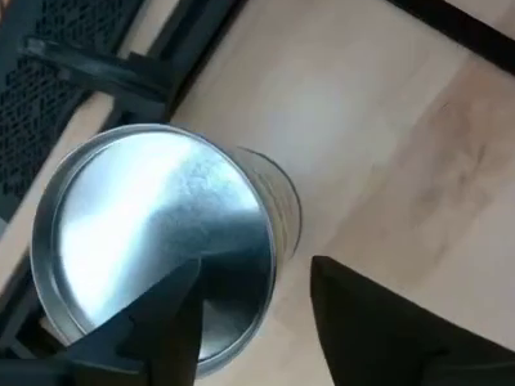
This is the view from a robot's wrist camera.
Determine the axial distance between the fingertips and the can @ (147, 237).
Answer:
About 0.3 in, forward only.
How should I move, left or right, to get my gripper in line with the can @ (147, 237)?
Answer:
That's left.
